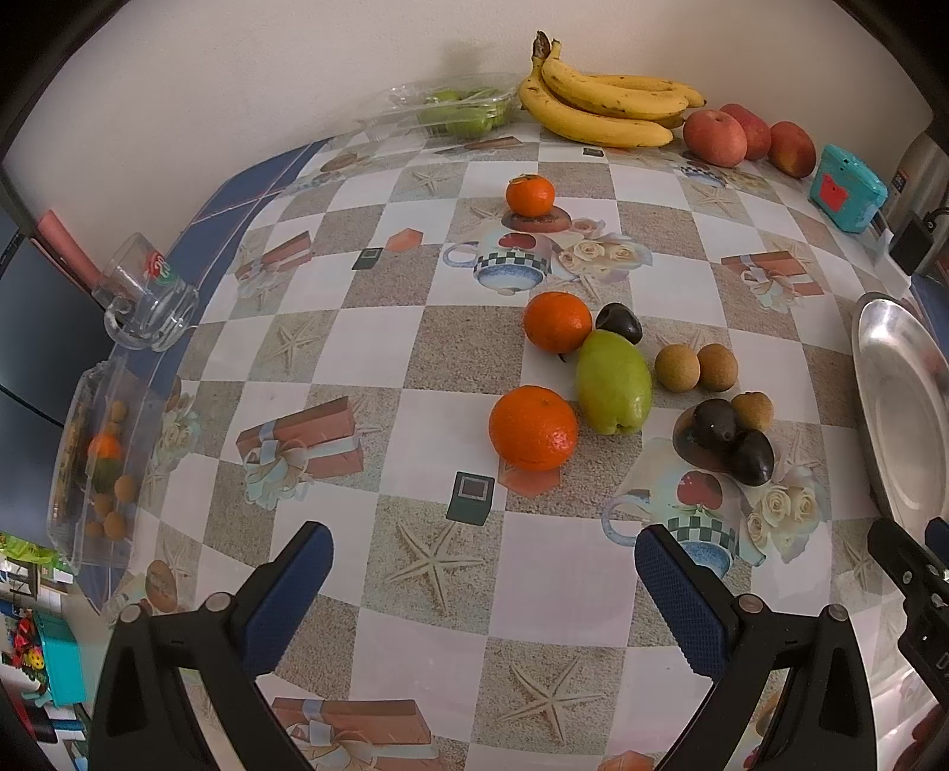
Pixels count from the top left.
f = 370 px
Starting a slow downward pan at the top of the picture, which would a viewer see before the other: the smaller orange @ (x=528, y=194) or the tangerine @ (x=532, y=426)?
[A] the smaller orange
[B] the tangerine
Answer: A
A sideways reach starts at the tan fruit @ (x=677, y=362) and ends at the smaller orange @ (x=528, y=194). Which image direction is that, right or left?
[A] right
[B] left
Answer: B
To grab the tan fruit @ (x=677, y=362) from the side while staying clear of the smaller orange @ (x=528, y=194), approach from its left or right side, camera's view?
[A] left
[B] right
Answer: B
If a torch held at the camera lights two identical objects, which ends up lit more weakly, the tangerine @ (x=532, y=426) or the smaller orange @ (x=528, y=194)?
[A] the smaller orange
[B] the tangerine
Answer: A
